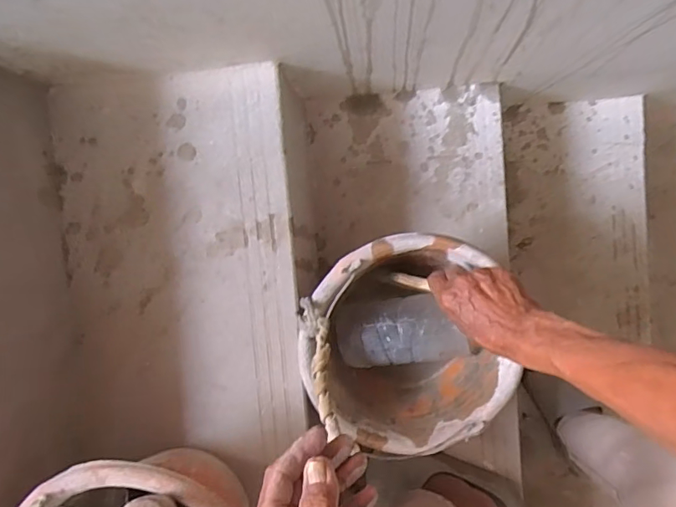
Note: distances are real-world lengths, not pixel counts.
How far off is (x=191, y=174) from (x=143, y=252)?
0.107 m

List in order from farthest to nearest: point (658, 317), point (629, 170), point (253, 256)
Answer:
point (658, 317)
point (629, 170)
point (253, 256)

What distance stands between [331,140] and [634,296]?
59.3 cm

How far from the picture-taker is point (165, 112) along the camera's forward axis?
55.6 cm

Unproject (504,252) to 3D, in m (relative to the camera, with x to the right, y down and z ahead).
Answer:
(0.240, -0.002, 0.702)

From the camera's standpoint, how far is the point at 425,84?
2.300ft

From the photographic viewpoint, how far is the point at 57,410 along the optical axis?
0.536 m

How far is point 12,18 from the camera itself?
15.60 inches

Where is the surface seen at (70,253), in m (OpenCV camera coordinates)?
(-0.316, 0.000, 0.575)

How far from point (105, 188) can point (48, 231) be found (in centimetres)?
7.8

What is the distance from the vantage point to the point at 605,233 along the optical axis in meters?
0.843

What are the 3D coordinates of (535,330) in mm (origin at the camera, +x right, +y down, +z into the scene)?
(180, 70, 442)

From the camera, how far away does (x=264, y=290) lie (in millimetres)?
565

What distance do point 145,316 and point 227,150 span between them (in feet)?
0.725

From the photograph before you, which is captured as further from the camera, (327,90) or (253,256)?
(327,90)

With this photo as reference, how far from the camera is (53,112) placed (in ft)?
1.837

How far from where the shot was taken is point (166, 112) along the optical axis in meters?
0.556

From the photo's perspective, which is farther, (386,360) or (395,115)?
(395,115)

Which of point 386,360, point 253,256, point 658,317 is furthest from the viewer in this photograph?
point 658,317

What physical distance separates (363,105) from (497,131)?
195 mm

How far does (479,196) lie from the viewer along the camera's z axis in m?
0.701

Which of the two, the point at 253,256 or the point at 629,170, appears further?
the point at 629,170

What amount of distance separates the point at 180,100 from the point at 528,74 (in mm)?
451
